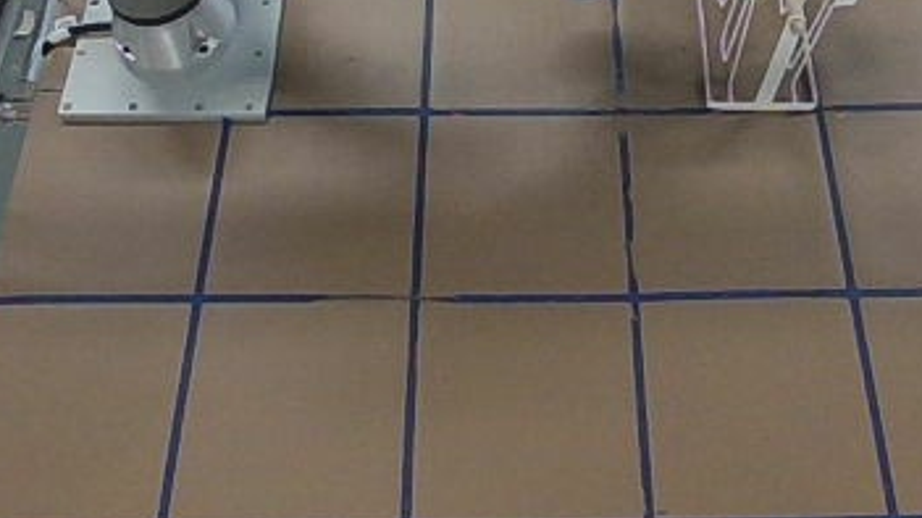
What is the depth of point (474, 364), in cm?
102.7
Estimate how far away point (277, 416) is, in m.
1.000
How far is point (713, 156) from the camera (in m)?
1.148
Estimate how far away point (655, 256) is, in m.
1.085
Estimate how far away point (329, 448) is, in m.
0.983
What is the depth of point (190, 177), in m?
1.140
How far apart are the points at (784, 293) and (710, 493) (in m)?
0.233
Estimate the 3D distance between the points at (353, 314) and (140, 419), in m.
0.239
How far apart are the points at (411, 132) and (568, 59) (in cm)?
22.1
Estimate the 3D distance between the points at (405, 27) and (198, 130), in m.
0.287
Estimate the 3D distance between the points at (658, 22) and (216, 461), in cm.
73.4
